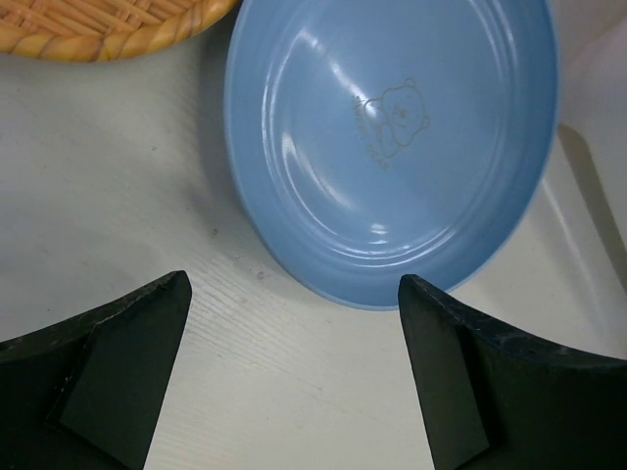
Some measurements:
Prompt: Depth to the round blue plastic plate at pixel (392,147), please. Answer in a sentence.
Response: From the viewpoint of this photo, the round blue plastic plate at pixel (392,147) is 21.7 centimetres away.

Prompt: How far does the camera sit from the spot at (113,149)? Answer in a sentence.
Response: The camera sees the spot at (113,149) at a depth of 16.1 centimetres.

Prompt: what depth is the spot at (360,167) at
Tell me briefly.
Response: The spot at (360,167) sits 21.2 centimetres from the camera.

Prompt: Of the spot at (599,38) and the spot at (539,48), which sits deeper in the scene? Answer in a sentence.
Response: Of the spot at (599,38) and the spot at (539,48), the one with the larger depth is the spot at (599,38).

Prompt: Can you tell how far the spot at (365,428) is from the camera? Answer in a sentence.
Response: The range from the camera to the spot at (365,428) is 26.6 centimetres.

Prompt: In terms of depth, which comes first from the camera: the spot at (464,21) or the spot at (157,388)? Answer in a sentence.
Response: Between the spot at (464,21) and the spot at (157,388), the one that comes first in depth is the spot at (157,388).

